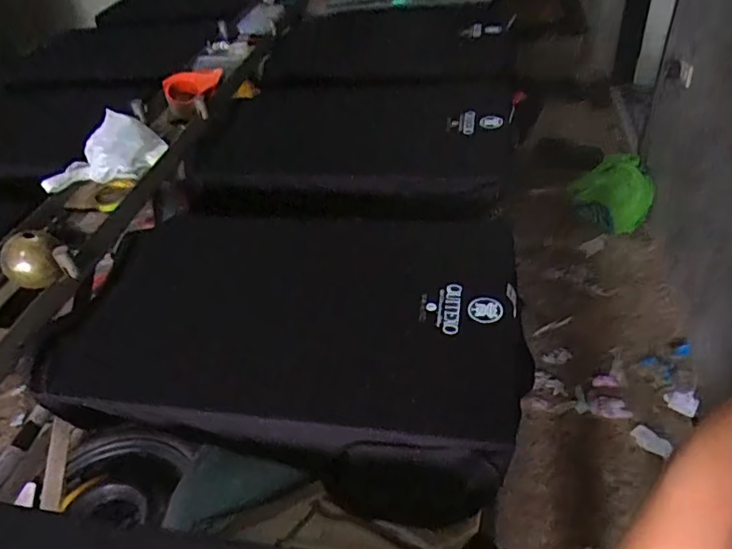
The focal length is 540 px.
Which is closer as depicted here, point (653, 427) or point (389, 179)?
point (389, 179)

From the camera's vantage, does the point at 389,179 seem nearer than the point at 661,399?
Yes

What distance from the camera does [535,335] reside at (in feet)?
6.234

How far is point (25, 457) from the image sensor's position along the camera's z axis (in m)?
1.608

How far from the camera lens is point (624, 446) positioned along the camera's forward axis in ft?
5.083

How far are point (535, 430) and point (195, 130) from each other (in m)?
1.244

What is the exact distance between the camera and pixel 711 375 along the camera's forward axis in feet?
5.366

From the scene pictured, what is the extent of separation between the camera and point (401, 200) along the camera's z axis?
1099 millimetres

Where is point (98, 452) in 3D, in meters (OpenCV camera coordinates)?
(-0.579, 0.385, 1.179)

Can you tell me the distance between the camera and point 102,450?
118.1 centimetres

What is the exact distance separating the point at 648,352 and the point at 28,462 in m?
1.961

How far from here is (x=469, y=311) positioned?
2.510 ft

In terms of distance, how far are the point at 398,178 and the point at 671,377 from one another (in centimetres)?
119.1

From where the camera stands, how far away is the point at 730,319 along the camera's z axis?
5.032ft

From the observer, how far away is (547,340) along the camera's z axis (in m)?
1.891

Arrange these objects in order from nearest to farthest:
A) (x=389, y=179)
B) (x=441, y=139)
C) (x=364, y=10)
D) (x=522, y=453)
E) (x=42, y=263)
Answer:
(x=42, y=263), (x=389, y=179), (x=441, y=139), (x=522, y=453), (x=364, y=10)

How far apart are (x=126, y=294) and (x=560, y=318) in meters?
1.458

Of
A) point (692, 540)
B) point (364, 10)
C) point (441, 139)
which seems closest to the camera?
point (692, 540)

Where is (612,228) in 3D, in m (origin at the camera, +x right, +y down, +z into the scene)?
(0.989, -0.184, 2.189)

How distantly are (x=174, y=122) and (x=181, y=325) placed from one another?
0.549m

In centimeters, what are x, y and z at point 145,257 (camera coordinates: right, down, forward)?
(-41.1, -3.2, 101.4)

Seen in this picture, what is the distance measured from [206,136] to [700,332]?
57.45 inches

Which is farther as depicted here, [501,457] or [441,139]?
[441,139]
